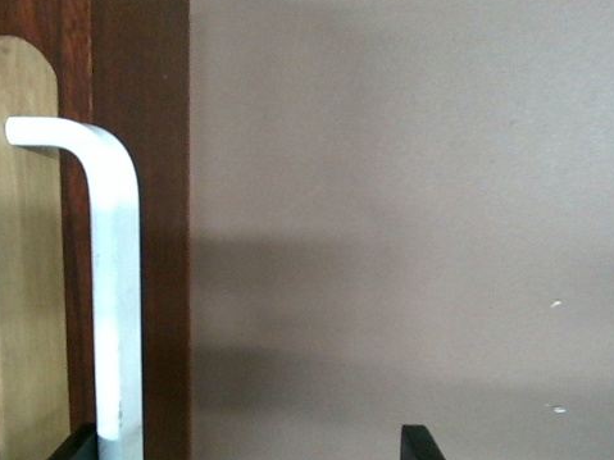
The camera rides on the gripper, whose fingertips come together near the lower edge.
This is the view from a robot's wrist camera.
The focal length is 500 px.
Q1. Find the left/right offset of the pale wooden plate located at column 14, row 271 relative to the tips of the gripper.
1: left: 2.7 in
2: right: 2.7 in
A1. 1

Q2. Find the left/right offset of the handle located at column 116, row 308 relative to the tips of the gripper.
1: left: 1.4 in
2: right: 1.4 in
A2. 1

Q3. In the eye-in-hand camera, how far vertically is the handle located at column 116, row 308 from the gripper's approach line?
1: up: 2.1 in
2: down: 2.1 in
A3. 1

